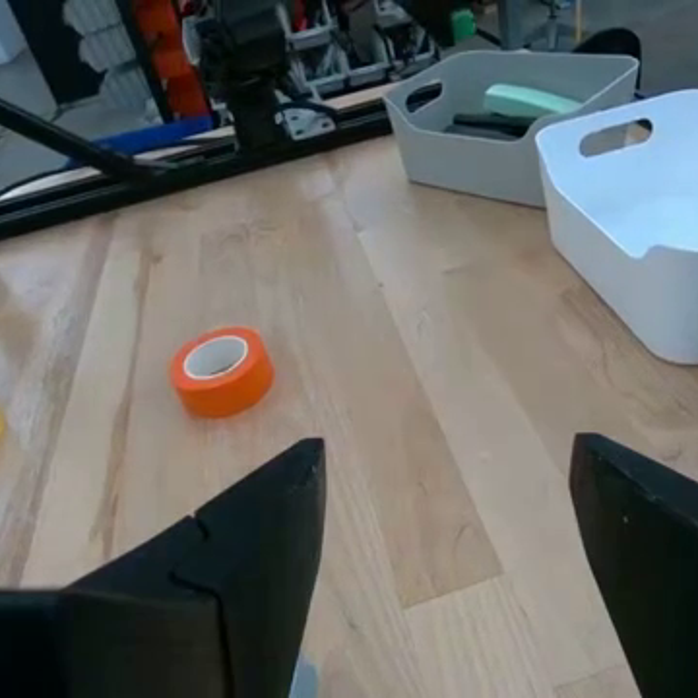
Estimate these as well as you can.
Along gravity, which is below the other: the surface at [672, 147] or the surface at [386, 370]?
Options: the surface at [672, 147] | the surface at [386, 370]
the surface at [386, 370]
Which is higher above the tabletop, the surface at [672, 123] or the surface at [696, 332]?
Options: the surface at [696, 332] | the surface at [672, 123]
the surface at [672, 123]
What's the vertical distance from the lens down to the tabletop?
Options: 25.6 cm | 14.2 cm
25.6 cm
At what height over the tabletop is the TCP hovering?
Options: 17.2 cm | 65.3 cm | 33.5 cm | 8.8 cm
17.2 cm
